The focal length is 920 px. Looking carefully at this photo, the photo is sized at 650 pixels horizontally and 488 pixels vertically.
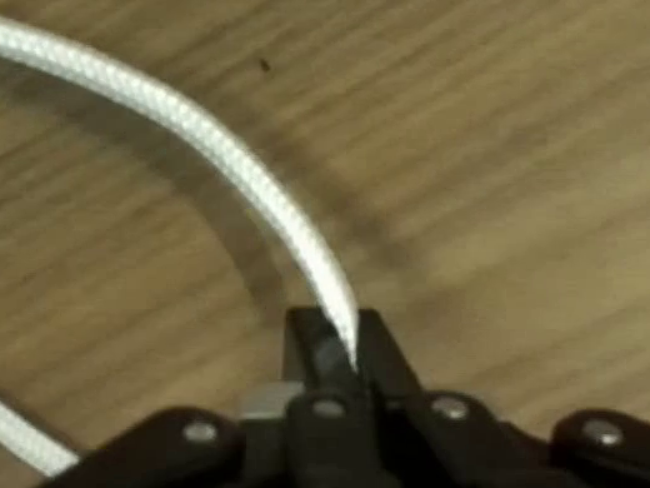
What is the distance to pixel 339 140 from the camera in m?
0.178

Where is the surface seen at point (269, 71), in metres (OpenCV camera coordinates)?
(-0.011, -0.032, 0.171)

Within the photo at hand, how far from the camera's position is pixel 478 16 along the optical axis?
175mm

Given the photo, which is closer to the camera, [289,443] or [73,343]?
[289,443]

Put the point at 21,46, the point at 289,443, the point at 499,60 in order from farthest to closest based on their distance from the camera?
the point at 499,60 > the point at 21,46 > the point at 289,443

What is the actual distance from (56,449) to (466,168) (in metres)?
0.102

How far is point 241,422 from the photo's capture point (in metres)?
0.133

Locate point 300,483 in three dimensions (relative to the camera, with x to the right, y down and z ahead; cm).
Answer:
(-0.3, 2.7, 10.4)

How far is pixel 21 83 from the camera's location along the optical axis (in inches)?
6.37

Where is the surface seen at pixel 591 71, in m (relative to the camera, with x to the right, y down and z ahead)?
(0.049, -0.032, 0.184)

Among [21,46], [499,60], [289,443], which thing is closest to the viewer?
[289,443]

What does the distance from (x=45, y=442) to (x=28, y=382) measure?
0.54 inches

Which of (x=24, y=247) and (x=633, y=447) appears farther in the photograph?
(x=24, y=247)

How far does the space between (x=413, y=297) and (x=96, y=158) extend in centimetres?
7.0

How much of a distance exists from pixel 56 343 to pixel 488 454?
0.315 ft

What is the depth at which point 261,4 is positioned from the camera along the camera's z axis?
166mm

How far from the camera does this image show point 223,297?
7.27 inches

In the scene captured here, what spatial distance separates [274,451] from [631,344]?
108mm

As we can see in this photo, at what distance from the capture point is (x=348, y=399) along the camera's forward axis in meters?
0.134

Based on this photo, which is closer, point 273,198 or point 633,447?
point 633,447

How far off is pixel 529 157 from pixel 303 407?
82mm

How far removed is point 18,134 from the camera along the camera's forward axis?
6.50 inches

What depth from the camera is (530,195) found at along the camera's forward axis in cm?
19.0
